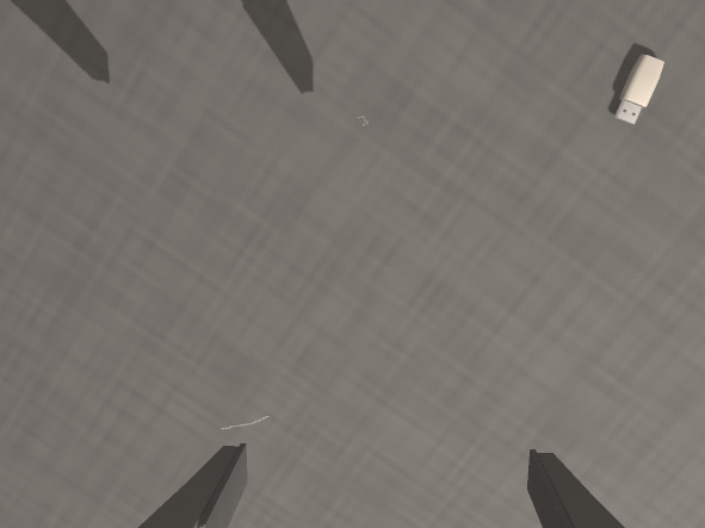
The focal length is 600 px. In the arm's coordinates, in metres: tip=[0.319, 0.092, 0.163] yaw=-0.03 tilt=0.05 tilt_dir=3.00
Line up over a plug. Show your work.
Plug: at (638, 88)
Where the gripper would land: (403, 327)
Gap right in the image ≈ 0.086 m
Gap up in the image ≈ 0.099 m
Image right, in the arm's axes = (cos(yaw), sin(yaw)) = (cos(-0.03), sin(-0.03)) = (1.000, -0.030)
Image up, in the arm's axes = (-sin(yaw), cos(yaw)) = (0.030, 1.000)
Move = gap right × image right + gap up × image up = 0.086 × (1.000, -0.030) + 0.099 × (0.030, 1.000) = (0.089, 0.096) m
New position = tip + move = (0.319, 0.092) + (0.089, 0.096) = (0.408, 0.188) m
Length of the move = √(0.089² + 0.096²) = 0.131 m
Lined up to begin with (within 0.02 m)? 0.131 ≥ 0.02, so no
